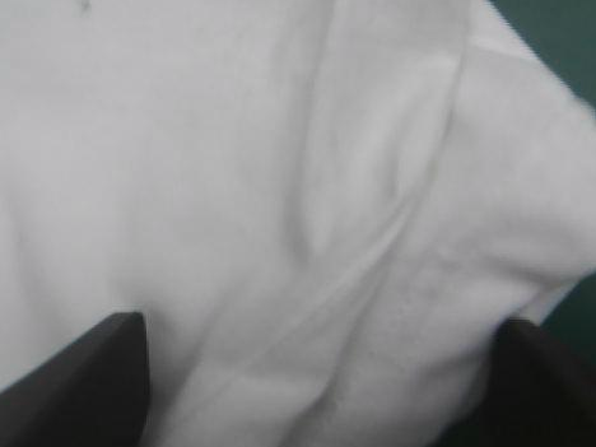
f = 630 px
### What's the depth of point (512, 140) in this frame? Give it in mm. Roughly is fine.
113 mm

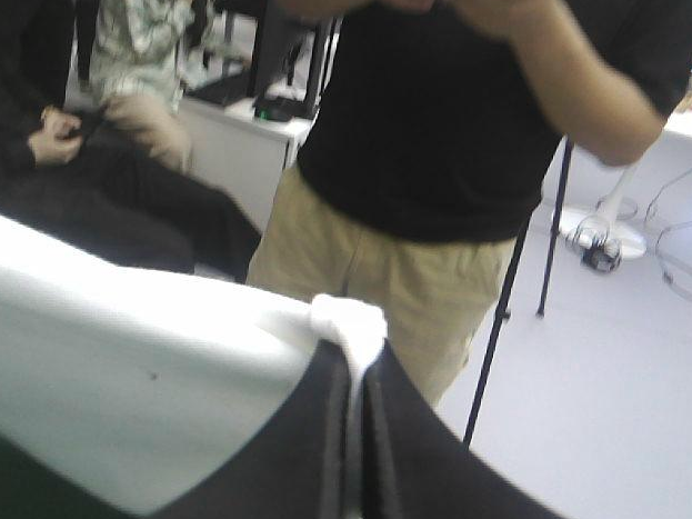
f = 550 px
### What's the depth of point (603, 182) in this frame? Give it in mm. Roughly is fine.
2985 mm

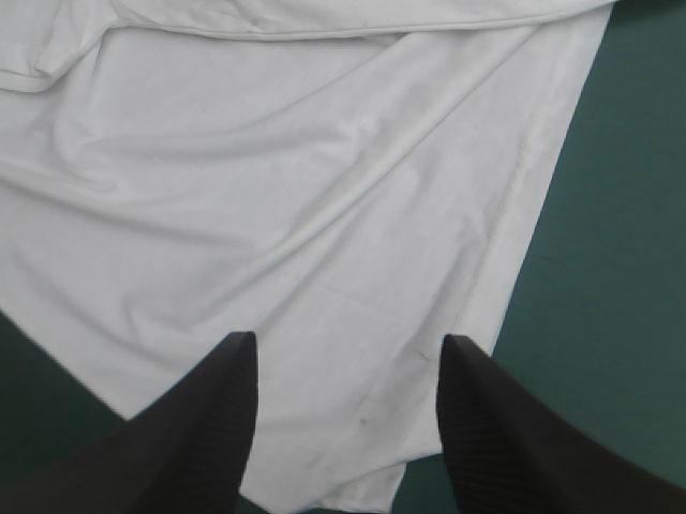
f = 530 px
### What's the depth of point (60, 211) in this frame? Give it in mm. Roughly is fine.
354 mm

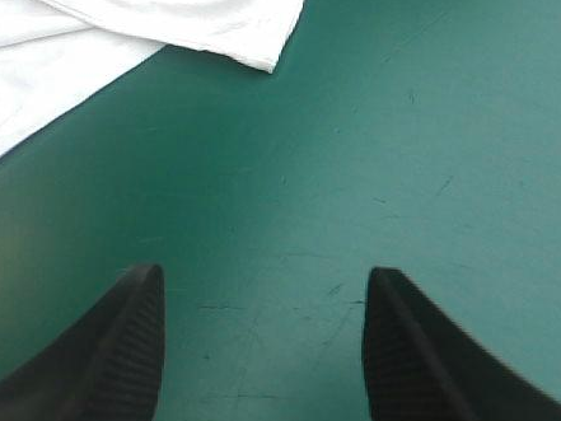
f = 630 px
### What's the depth of point (288, 214) in this frame? Give it in mm. Roughly is fine.
348 mm

